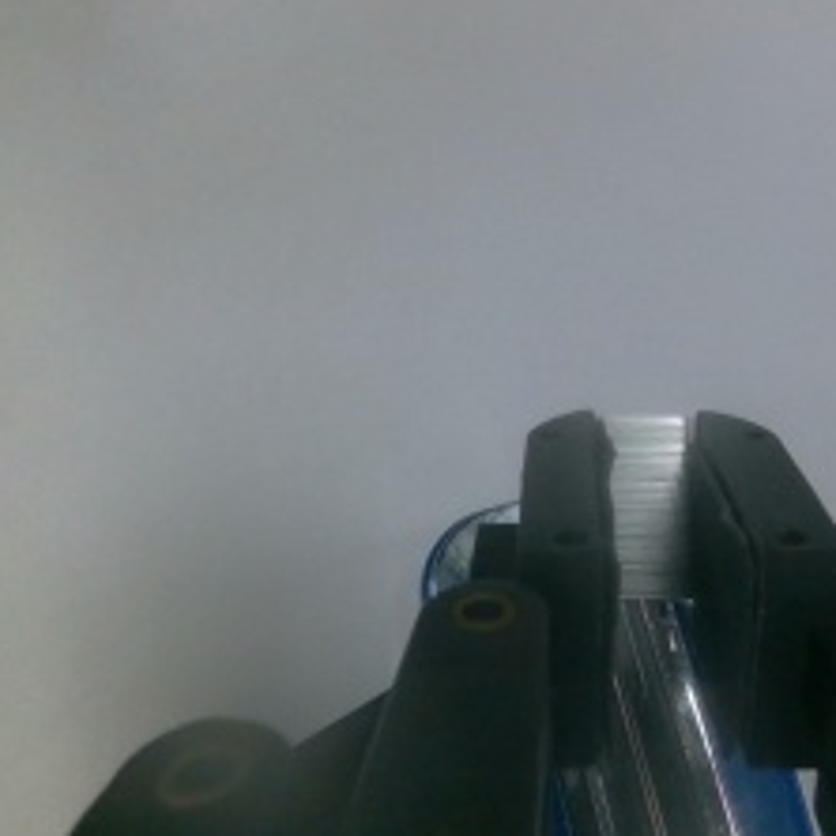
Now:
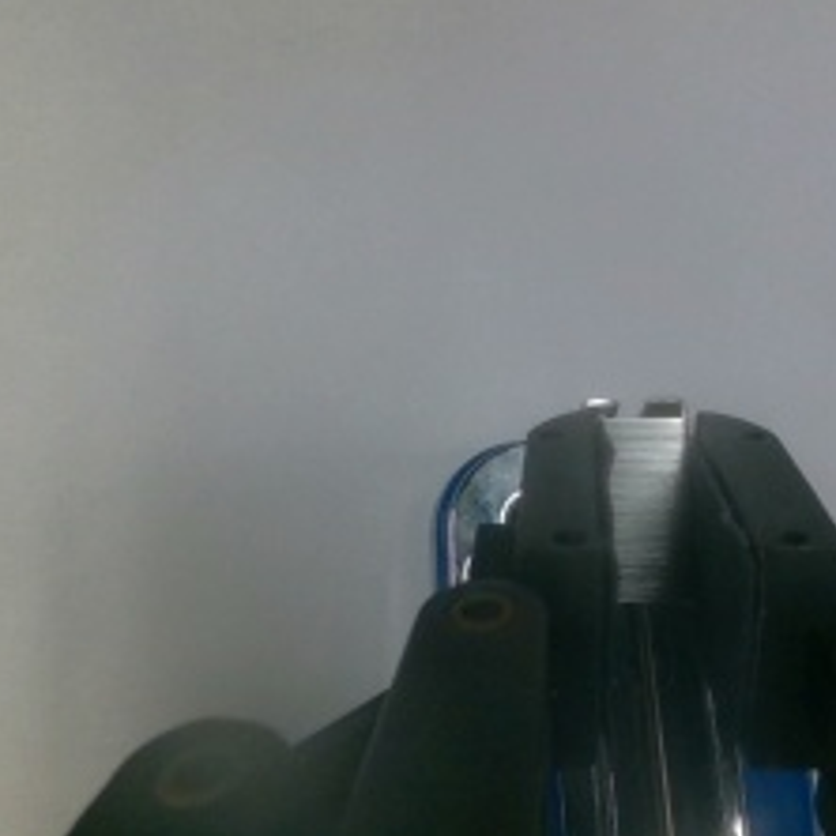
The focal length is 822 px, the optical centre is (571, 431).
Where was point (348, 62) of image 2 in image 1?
[280, 199]
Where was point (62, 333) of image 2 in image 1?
[67, 489]
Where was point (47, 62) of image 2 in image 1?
[14, 250]
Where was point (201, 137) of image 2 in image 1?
[161, 291]
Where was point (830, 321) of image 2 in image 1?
[746, 348]
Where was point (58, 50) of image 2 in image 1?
[22, 238]
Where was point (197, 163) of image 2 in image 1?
[162, 315]
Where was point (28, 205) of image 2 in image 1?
[18, 381]
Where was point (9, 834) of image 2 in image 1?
out of view
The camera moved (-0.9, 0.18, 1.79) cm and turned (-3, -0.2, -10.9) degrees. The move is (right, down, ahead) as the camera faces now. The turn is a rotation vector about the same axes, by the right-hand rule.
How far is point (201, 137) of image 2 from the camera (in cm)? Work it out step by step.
In image 1: (161, 291)
Lens distortion: small
Corrected for the turn = (161, 291) rotated by (3, 0.2, 10.9) degrees = (198, 171)
Shift in y = 171 - 137 = 34 px
Pixels from centre = 171 - 431 = -260 px
Depth = (focal length * move down - pixels from centre * move ahead) / shift = (822 * 0.18 - (-260) * 1.79) / 34 = (147.96 - (-465.4)) / 34 = 613.36 / 34 = 18.0 cm
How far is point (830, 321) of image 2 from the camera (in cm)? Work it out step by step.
In image 1: (746, 348)
Lens distortion: small
Corrected for the turn = (746, 348) rotated by (3, 0.2, 10.9) degrees = (767, 340)
Shift in x = 767 - 830 = -63 px
Pixels from centre = 767 - 571 = 196 px
Depth = (focal length * move right - pixels from centre * move ahead) / shift = (822 * (-0.9) - 196 * 1.79) / (-63) = (-739.8 - 350.84) / (-63) = -1090.64 / (-63) = 17.3 cm
